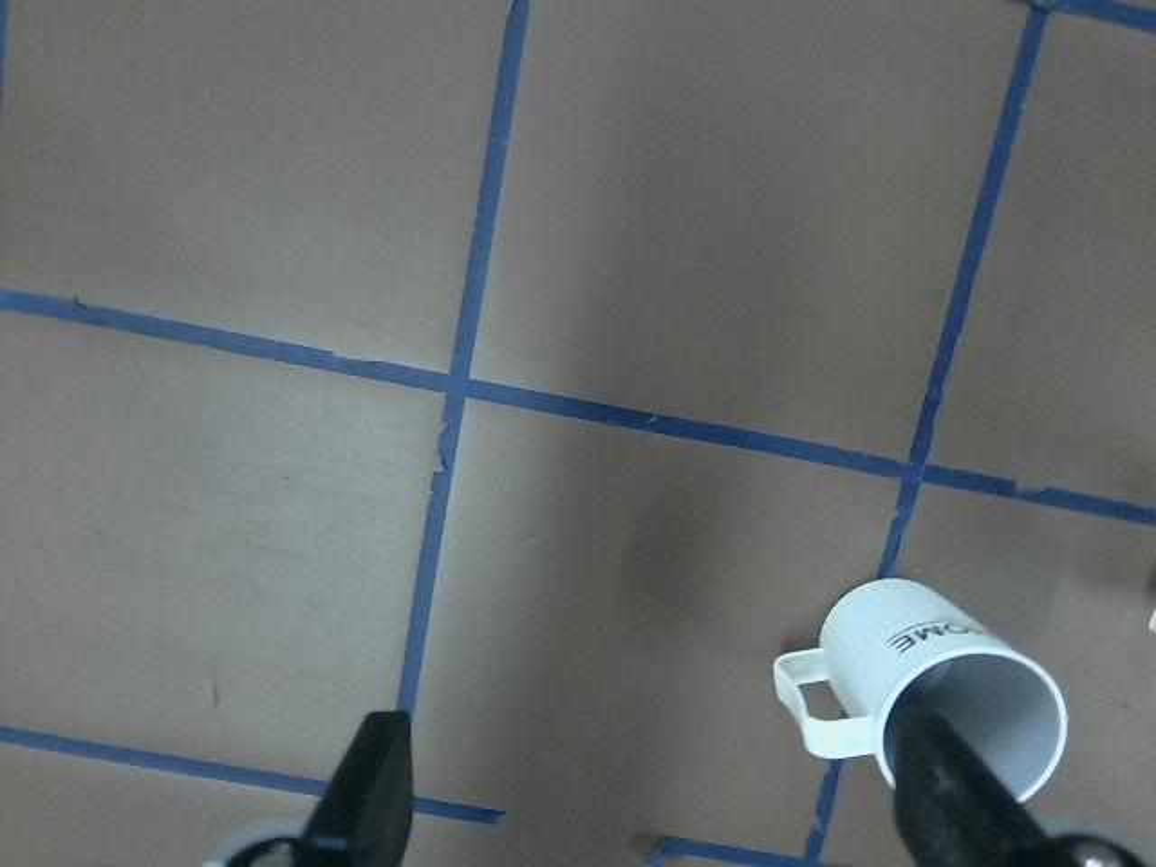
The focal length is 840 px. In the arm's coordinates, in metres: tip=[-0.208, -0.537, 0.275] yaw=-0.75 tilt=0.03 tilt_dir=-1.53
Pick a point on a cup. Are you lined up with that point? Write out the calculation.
Cup: pixel (896, 642)
Where the gripper would land: (600, 476)
Offset right in the picture ≈ 0.131 m
Offset up in the picture ≈ -0.067 m
Picture right, in the arm's axes = (cos(yaw), sin(yaw)) = (cos(-0.75), sin(-0.75)) = (0.732, -0.682)
Picture up, in the arm's axes = (-sin(yaw), cos(yaw)) = (0.682, 0.732)
Move = offset right × picture right + offset up × picture up = 0.131 × (0.732, -0.682) + (-0.067) × (0.682, 0.732) = (0.050, -0.138) m
Goal = tip + move = (-0.208, -0.537) + (0.050, -0.138) = (-0.158, -0.675) m
Distance to move = √(0.050² + (-0.138)²) = 0.147 m
Lined up (within 0.02 m)? 0.147 ≥ 0.02, so no
